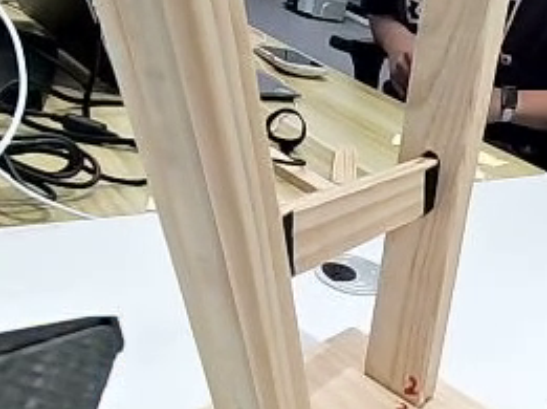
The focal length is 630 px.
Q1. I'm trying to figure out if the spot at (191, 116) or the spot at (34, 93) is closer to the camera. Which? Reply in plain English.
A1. Pretty sure it's the spot at (191, 116).

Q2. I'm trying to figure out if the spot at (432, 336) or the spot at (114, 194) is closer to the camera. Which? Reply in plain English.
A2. Pretty sure it's the spot at (432, 336).

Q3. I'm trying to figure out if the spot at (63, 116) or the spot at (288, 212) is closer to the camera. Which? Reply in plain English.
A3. Pretty sure it's the spot at (288, 212).

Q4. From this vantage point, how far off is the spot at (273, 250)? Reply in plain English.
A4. Around 7.4 inches.

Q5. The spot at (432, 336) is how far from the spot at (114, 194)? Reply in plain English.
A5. It's about 13.4 inches.

